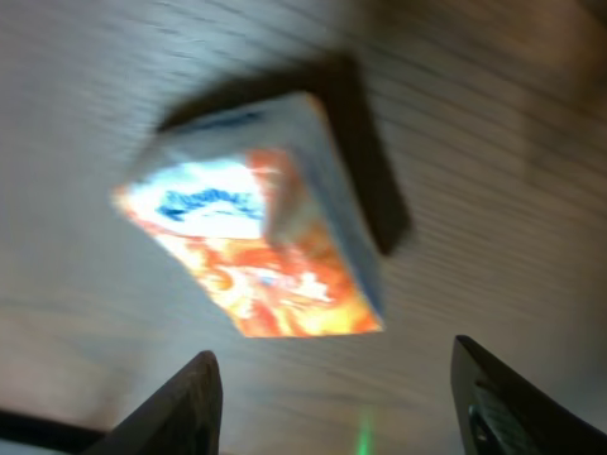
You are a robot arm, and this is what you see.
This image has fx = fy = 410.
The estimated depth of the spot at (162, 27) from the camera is 9.9 cm.
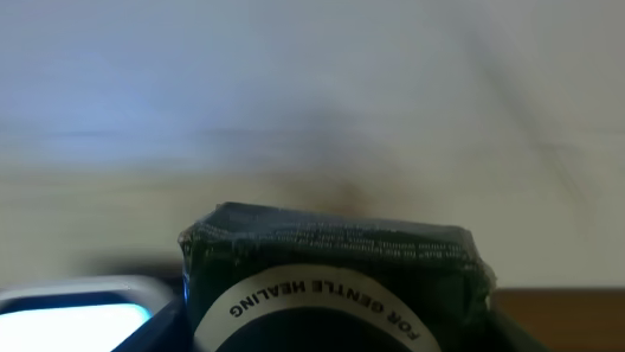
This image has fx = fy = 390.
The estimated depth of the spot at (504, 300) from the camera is 28.1 cm.
